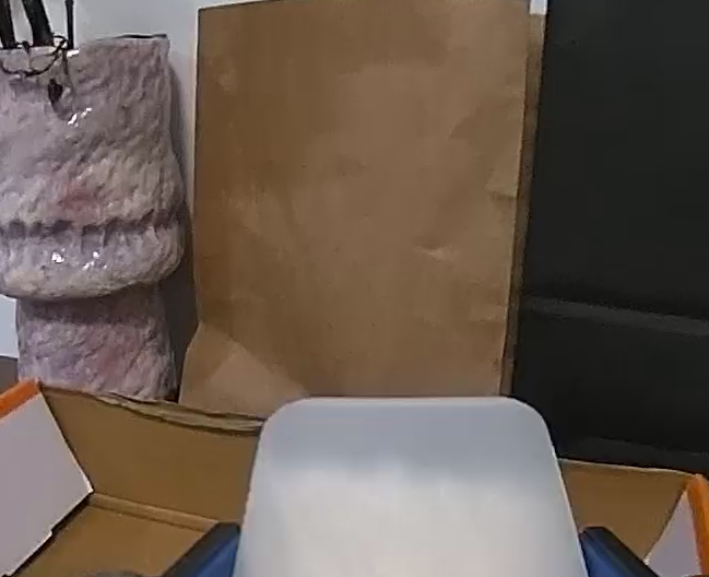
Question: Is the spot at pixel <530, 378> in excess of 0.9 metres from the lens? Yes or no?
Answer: no

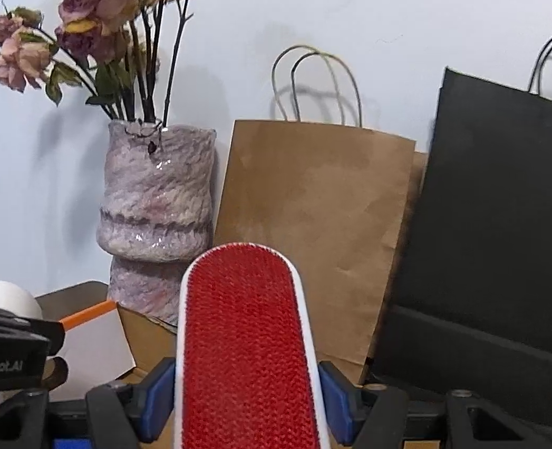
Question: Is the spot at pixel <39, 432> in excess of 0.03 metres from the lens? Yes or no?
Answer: yes

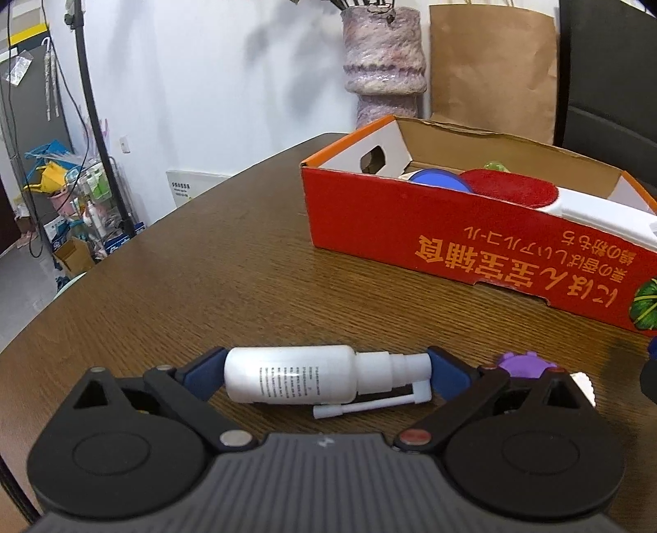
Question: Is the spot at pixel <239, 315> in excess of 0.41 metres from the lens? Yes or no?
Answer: no

